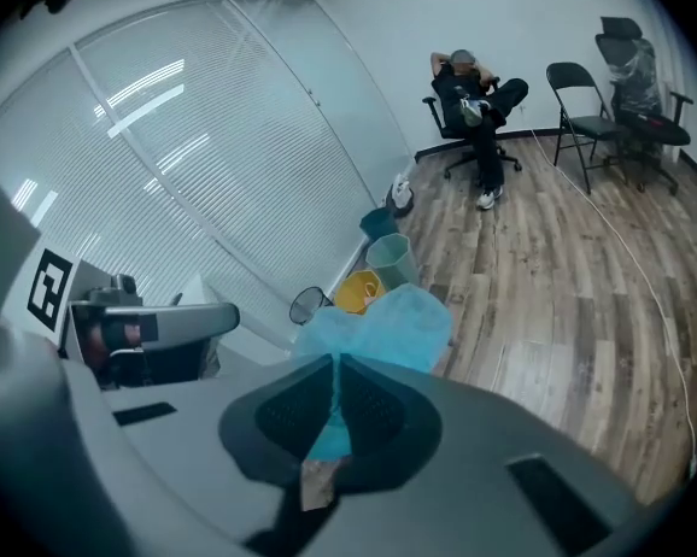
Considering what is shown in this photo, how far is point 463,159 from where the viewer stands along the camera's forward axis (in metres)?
1.288

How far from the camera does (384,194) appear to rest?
1.596m

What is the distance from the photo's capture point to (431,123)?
161.8 cm

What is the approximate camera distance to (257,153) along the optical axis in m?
0.788

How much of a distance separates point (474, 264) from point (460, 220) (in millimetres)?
406

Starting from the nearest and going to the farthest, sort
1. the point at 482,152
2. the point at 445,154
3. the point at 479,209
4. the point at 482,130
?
the point at 482,130, the point at 482,152, the point at 479,209, the point at 445,154

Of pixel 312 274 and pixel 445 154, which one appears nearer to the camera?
pixel 312 274

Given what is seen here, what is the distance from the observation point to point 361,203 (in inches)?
54.89

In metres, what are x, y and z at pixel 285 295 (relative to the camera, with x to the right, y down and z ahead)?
(-0.370, 0.105, 1.033)

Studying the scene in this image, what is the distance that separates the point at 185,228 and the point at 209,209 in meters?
0.142

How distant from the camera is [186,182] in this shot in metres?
0.583

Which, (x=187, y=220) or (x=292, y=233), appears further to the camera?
(x=292, y=233)

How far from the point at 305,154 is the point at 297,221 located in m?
0.443

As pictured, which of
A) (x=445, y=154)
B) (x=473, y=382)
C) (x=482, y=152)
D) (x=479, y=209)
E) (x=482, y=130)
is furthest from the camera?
(x=445, y=154)

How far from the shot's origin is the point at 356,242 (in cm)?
141.6

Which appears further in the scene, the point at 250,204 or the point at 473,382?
the point at 250,204

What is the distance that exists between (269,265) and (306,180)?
22.80 inches

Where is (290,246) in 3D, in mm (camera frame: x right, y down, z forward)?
(-340, -184, 1017)

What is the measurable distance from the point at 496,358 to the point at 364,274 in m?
0.670

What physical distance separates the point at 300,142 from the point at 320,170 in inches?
8.60

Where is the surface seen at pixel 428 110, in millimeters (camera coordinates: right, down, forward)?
(923, -1872, 1489)

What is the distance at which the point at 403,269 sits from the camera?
816 mm

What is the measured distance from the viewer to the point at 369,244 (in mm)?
1478
